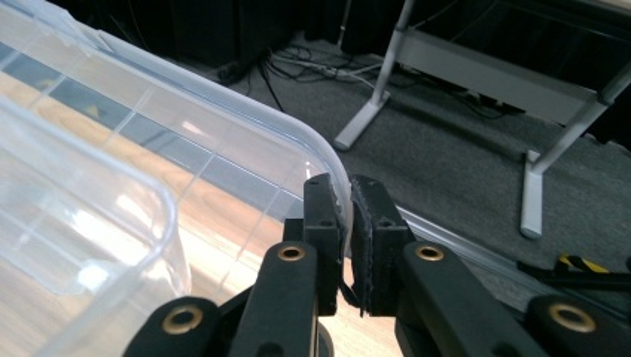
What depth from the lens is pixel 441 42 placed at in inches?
50.33

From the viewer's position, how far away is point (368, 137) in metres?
1.42

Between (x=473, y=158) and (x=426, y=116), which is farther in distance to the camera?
(x=426, y=116)

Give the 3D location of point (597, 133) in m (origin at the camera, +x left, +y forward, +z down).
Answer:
(-1.395, 1.585, -0.224)

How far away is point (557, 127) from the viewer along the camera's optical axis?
5.471ft

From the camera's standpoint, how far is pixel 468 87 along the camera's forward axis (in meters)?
1.33

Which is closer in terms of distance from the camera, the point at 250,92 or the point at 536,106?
the point at 536,106

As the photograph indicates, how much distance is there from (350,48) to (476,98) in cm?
73.8

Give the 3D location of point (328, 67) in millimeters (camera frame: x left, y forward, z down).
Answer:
(-70, 1718, -589)

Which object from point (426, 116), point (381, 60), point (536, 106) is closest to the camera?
point (536, 106)

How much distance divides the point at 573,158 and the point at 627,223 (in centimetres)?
35.7

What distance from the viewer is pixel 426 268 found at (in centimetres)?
6.7

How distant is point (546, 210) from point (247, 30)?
144.2cm

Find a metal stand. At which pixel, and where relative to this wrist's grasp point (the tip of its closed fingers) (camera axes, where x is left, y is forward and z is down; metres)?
[460, 67], offset (-0.574, 1.175, -0.450)

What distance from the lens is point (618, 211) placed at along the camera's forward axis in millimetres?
1346

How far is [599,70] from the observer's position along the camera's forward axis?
1.38 meters

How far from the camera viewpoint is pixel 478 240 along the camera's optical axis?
1.16m

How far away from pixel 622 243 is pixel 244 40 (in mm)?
1718
